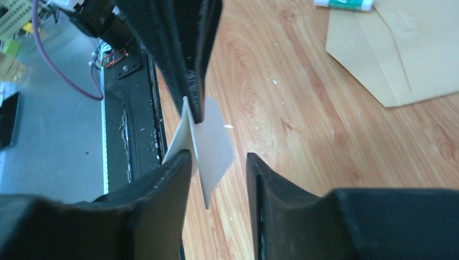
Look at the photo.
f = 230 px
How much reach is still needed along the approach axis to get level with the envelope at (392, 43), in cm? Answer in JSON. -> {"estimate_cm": 21.0}
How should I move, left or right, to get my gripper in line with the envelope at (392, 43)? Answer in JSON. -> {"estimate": "right"}
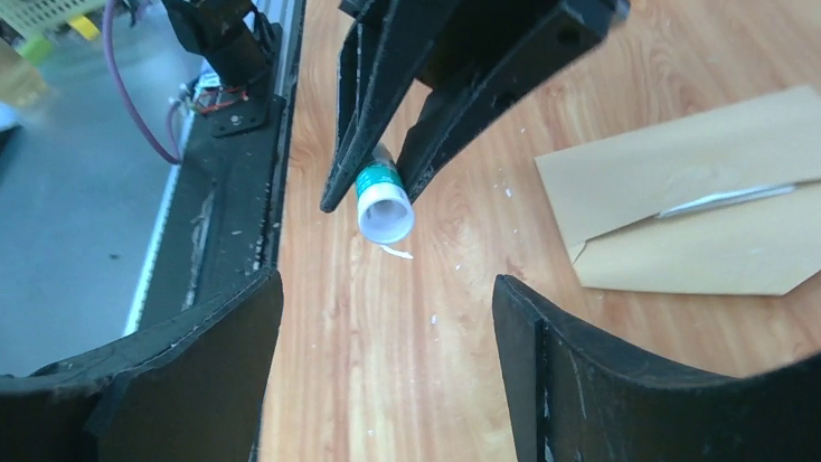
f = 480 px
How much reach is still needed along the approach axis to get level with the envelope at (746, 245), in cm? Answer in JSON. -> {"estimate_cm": 11.5}
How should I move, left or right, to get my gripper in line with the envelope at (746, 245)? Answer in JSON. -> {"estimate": "right"}
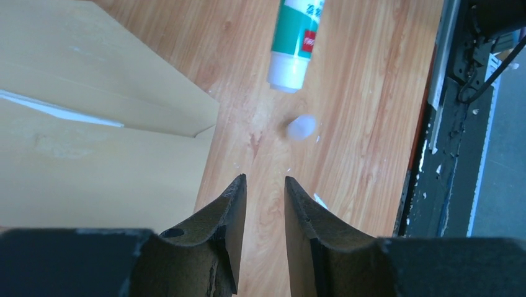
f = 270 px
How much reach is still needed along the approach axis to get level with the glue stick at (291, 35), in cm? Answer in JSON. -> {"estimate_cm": 3.0}
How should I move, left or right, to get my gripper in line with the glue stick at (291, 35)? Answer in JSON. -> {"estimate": "right"}
